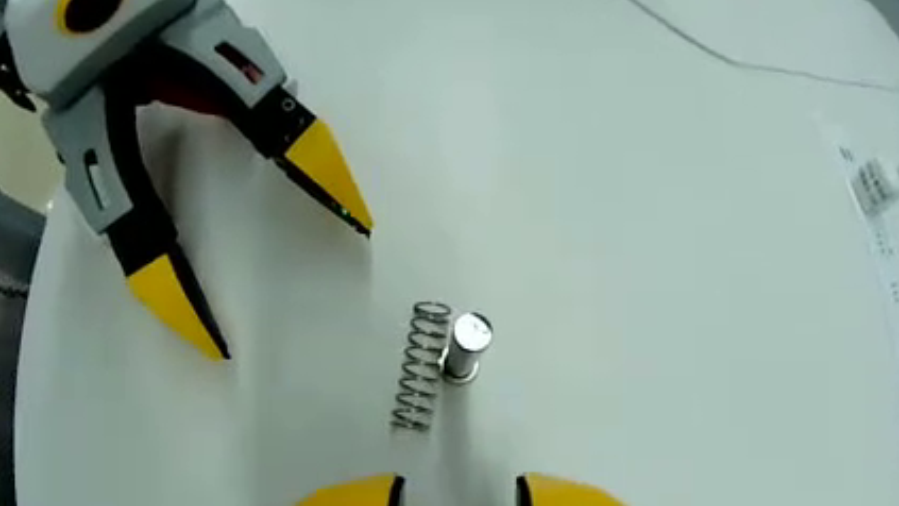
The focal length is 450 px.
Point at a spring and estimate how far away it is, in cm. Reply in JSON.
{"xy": [426, 341], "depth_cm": 18.3}
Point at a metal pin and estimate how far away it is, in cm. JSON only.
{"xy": [475, 330], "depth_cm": 12.9}
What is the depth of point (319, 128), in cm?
16.4
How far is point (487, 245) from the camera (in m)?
0.204
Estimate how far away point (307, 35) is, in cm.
25.1
